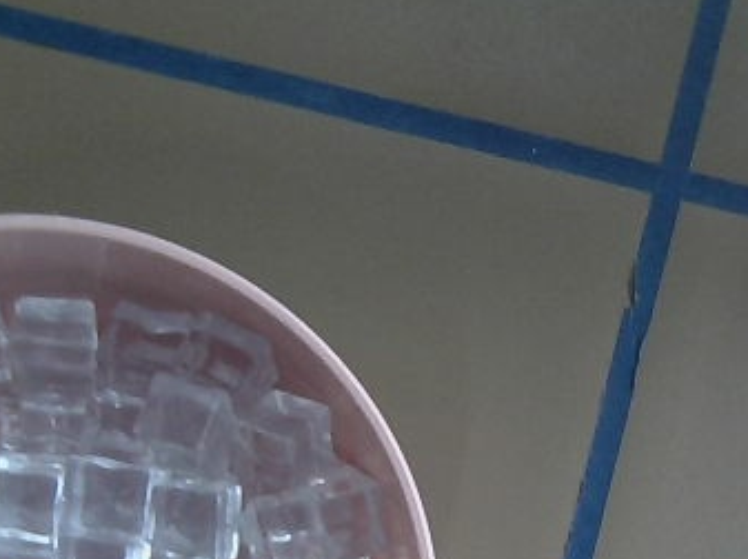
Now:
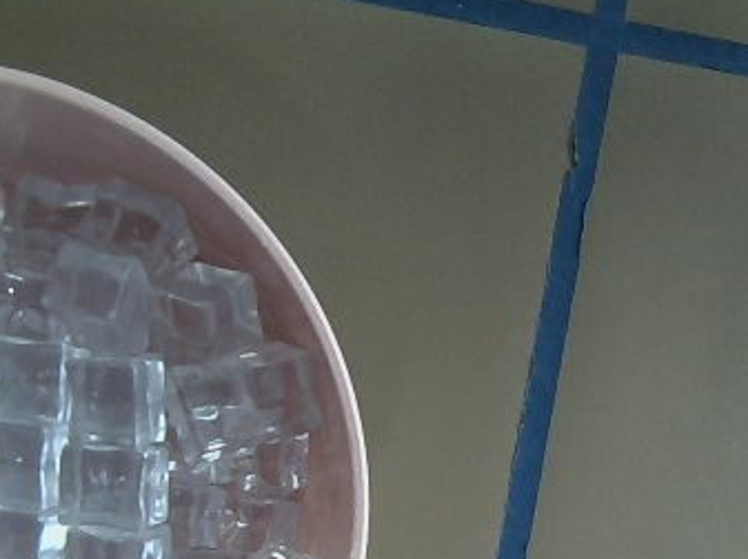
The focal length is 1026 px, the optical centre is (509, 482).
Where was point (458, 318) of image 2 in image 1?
[513, 440]
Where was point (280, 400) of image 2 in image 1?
[349, 523]
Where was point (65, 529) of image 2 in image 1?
out of view
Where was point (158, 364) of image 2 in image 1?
[236, 489]
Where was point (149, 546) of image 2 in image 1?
out of view
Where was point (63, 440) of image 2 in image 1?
[143, 557]
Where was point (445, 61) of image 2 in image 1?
[515, 198]
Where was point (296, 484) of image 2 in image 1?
out of view
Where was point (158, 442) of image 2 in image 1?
out of view
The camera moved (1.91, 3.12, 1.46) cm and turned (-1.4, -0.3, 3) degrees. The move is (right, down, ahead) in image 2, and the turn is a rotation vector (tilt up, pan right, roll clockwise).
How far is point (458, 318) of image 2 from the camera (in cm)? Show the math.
In image 1: (513, 440)
Lens distortion: small
With the camera's turn undone = (513, 440) rotated by (1.4, 0.3, -3) degrees = (516, 415)
Parallax in y = 415 - 318 = 97 px
Pixels from centre = 415 - 482 = -67 px
Depth = (focal length * move down - pixels from centre * move ahead) / parallax = (1026 * 3.12 - (-67) * 1.46) / 97 = (3201.12 - (-97.82)) / 97 = 3298.94 / 97 = 34.0 cm
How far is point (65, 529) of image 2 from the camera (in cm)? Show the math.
In image 1: out of view, so can't triangulate
Estimated depth ~ 28.2 cm
